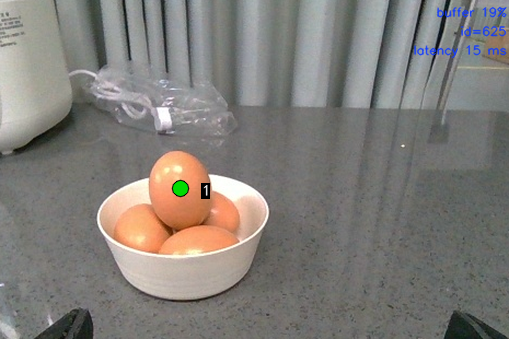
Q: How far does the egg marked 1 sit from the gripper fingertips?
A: It's 0.190 m.
